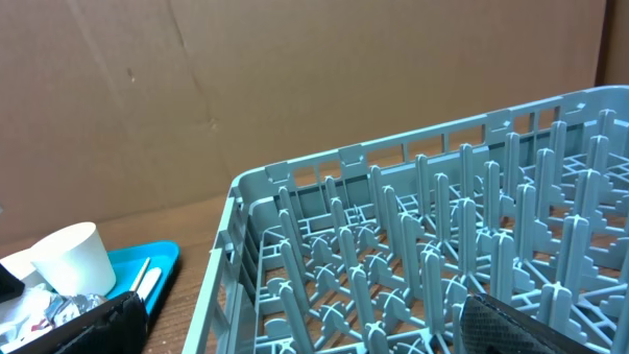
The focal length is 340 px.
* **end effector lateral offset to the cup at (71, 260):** 28 cm left
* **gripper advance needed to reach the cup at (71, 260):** 25 cm
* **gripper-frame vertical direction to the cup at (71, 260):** down
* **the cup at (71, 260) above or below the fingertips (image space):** above
